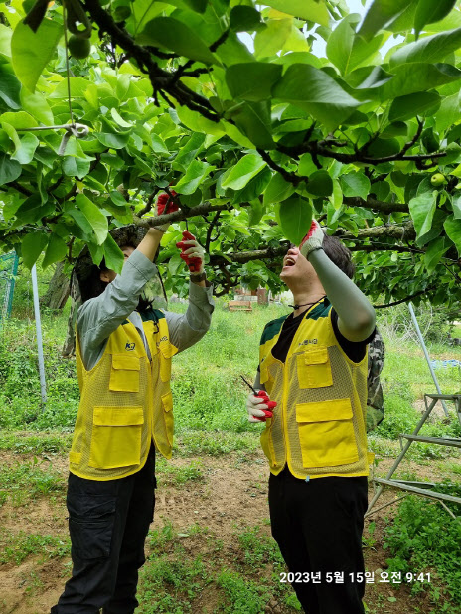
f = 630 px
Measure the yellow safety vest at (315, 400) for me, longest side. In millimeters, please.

Maybe 576 millimeters.

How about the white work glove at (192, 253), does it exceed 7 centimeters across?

yes

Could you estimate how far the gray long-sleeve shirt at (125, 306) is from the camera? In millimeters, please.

The depth is 2213 millimeters.

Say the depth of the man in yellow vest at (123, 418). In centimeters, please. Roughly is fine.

Somewhere near 234 centimeters.

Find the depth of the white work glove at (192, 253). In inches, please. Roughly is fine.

Roughly 102 inches from the viewpoint.

